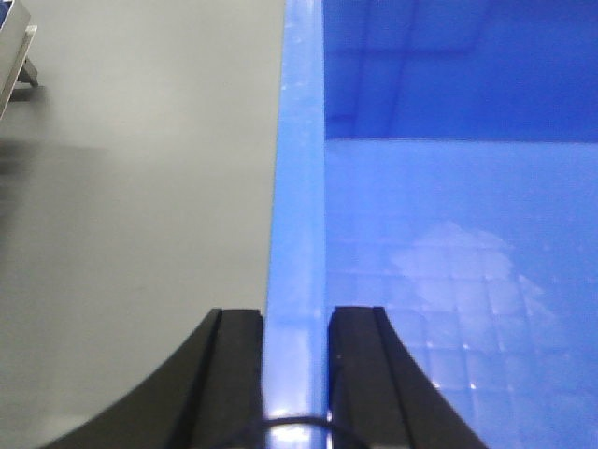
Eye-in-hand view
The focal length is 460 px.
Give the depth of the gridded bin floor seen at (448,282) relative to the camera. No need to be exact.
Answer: Its depth is about 291mm.
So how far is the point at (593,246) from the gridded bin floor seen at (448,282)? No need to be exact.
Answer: That's roughly 111mm.
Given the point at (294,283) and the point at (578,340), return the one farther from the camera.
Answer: I'd go with the point at (578,340).
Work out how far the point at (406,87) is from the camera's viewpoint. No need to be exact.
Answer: The camera is 296mm from the point at (406,87).
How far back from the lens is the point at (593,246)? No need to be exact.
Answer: That's 315mm.
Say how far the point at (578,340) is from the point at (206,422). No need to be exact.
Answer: Approximately 277mm.
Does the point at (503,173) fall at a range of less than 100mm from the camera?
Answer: no
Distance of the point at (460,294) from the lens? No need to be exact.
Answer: Somewhere near 286mm.
